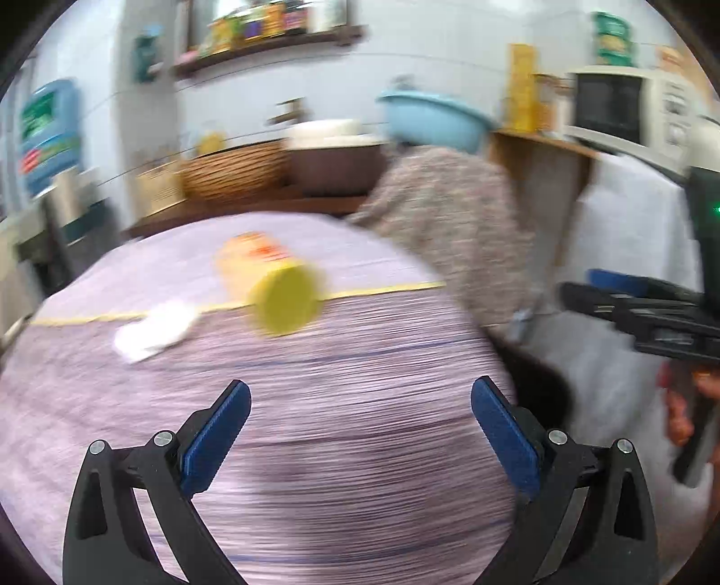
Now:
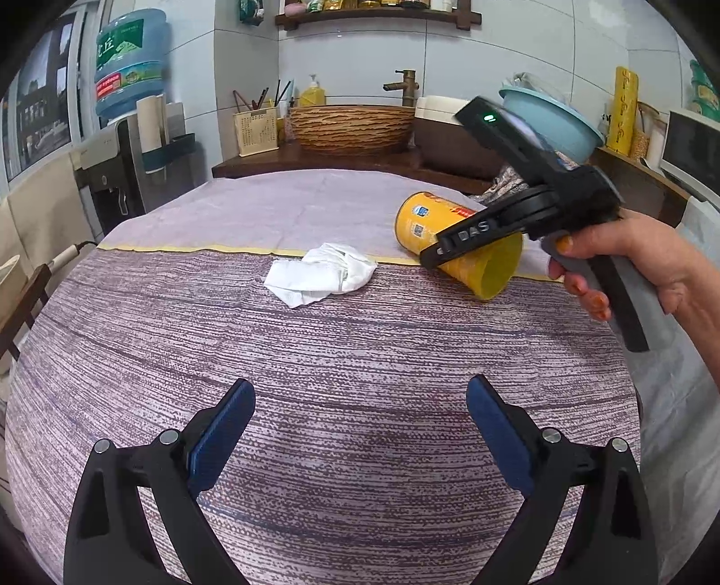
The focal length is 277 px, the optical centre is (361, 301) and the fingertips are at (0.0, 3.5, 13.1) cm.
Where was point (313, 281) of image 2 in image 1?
[149, 339]
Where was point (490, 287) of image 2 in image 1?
[283, 320]
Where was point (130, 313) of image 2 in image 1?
[48, 379]
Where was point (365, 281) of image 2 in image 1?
[188, 332]
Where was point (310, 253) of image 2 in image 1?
[150, 314]
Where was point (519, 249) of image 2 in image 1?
[310, 273]
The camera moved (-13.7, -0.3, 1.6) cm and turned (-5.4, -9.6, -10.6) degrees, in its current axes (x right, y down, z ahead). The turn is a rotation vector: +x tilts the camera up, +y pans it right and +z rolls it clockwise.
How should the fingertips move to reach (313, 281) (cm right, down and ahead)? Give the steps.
In image 1: (149, 339)
Lens distortion: too large to triangulate
Depth ~ 22.7 cm
Right of the camera = (x - centre x) * depth / focal length = (313 - 361) * 22.7 / 277 = -3.9 cm
Down from the camera = (y - centre y) * depth / focal length = (281 - 301) * 22.7 / 277 = -1.6 cm
Offset = (right, down, depth) - fingertips = (-3.9, -1.6, 22.7) - (0.0, 3.5, 13.1) = (-3.9, -5.1, 9.6) cm
Between the fingers? no
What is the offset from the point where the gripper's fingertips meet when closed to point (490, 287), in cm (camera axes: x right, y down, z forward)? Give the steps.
In image 1: (283, 320)
Lens distortion: too large to triangulate
Depth ~ 23.1 cm
Right of the camera ~ 11.7 cm
Down from the camera ~ -1.3 cm
Offset = (right, down, depth) - fingertips = (11.7, -1.3, 23.1) - (0.0, 3.5, 13.1) = (11.7, -4.8, 10.0) cm
Between the fingers? no
